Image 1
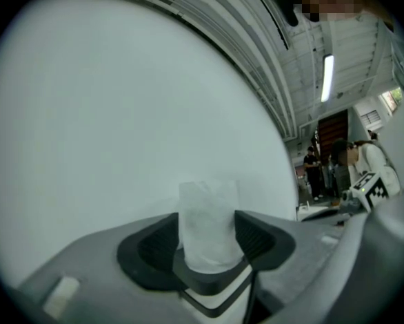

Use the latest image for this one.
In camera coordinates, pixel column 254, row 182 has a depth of 17 inches.
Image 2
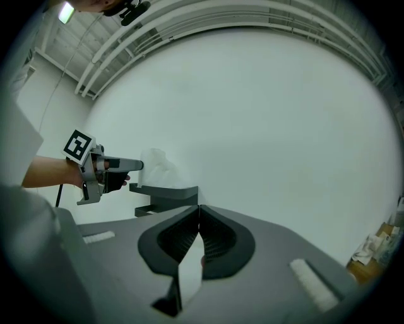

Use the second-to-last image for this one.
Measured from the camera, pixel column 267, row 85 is 53 inches away.
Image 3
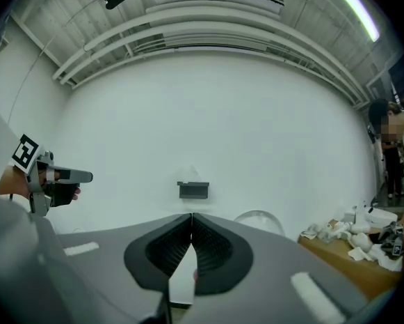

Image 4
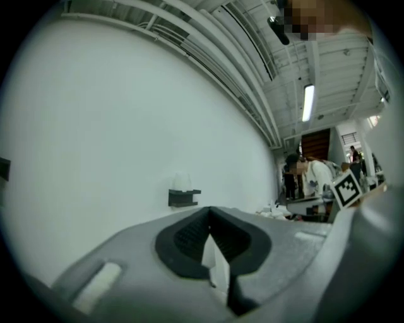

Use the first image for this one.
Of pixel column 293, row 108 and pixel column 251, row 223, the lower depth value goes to pixel column 251, row 223.
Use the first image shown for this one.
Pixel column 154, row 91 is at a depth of 7 inches.
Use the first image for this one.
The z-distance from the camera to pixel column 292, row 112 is 73 inches.
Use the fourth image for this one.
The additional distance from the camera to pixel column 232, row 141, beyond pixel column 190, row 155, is 22 inches.
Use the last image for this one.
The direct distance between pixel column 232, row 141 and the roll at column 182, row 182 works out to 38 inches.
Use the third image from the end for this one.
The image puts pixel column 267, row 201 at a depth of 9 inches.
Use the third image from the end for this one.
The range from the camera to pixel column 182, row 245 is 3 inches.
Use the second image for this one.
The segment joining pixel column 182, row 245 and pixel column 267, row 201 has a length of 10 inches.
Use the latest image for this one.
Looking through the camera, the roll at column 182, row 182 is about 25 inches away.
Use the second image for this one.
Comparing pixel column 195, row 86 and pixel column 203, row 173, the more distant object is pixel column 195, row 86.
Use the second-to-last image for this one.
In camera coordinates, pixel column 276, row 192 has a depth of 26 inches.
